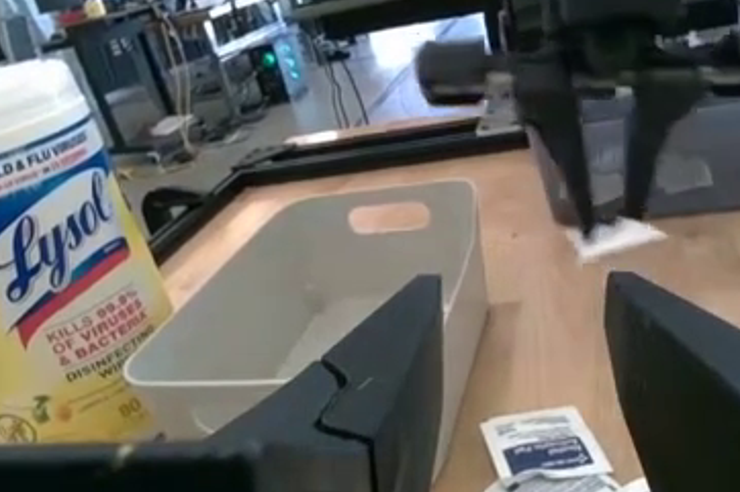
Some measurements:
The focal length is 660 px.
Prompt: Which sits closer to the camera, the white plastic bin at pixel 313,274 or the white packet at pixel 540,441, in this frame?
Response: The white packet

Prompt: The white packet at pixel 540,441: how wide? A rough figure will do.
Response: 2 inches

